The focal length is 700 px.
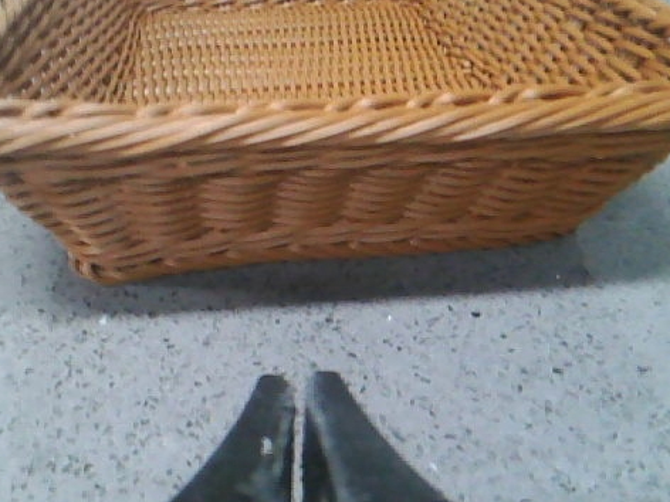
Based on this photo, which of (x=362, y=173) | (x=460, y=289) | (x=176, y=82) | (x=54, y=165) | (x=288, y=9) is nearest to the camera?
(x=54, y=165)

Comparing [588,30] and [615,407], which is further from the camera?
[588,30]

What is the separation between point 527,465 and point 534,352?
0.042m

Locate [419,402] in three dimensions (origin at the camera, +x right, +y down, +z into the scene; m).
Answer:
(0.022, 0.040, 0.188)

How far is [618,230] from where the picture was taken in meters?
0.260

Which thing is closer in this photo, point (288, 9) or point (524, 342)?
point (524, 342)

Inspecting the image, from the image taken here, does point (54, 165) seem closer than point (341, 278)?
Yes

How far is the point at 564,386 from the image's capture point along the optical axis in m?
0.194

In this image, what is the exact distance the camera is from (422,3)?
0.440 metres

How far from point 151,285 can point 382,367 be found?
0.082m

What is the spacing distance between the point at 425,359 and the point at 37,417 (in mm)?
107

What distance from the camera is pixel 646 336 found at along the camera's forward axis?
0.212 meters

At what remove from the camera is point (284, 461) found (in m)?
0.082

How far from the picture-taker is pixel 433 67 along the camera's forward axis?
35.9 centimetres

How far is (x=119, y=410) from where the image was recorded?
183 millimetres

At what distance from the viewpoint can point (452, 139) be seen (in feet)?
0.591

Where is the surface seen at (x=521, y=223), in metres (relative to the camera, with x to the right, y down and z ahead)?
(0.060, -0.009, 0.232)

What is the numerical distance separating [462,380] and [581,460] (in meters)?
0.036

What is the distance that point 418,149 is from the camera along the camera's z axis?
187 millimetres

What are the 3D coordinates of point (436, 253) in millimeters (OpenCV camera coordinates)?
(35, 1, 242)

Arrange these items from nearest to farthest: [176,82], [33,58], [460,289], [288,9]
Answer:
1. [460,289]
2. [33,58]
3. [176,82]
4. [288,9]

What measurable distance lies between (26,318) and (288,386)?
0.140 metres

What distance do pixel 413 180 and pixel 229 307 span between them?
0.228 feet
